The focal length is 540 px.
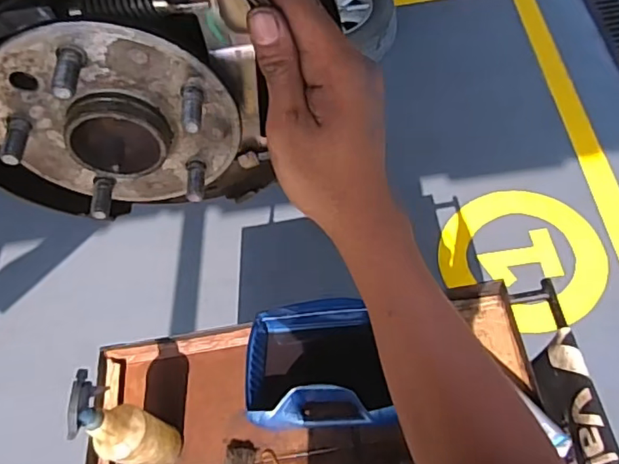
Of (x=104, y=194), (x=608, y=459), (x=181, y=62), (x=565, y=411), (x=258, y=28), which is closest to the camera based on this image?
(x=258, y=28)

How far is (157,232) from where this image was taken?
2214mm

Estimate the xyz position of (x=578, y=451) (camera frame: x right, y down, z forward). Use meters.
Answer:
(0.466, 0.379, 0.890)

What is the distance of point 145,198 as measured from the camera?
0.417 m

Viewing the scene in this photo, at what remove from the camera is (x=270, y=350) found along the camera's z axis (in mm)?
1053

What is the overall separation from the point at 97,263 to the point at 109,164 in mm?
1958

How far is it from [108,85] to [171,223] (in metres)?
1.955

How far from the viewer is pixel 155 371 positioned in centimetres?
108.0

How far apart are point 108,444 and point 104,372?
9.71 inches

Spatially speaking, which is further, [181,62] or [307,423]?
[307,423]

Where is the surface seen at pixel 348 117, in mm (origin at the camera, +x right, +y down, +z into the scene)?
(22, -62, 293)

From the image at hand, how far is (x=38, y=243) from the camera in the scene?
2.270 meters

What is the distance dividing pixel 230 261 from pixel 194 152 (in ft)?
5.780

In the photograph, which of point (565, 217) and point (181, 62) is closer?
point (181, 62)

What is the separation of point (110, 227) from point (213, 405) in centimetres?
140.2

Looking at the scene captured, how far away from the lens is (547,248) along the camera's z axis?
1.883 m

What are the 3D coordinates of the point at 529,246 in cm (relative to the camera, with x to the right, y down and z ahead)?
(82.1, 5.2, 193.2)

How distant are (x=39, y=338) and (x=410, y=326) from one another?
212.1cm

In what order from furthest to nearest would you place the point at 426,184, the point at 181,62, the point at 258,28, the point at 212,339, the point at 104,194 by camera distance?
1. the point at 426,184
2. the point at 212,339
3. the point at 104,194
4. the point at 181,62
5. the point at 258,28

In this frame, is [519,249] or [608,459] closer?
[608,459]

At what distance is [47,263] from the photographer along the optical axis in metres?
2.235

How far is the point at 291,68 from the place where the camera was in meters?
0.294

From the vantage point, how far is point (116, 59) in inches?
12.47
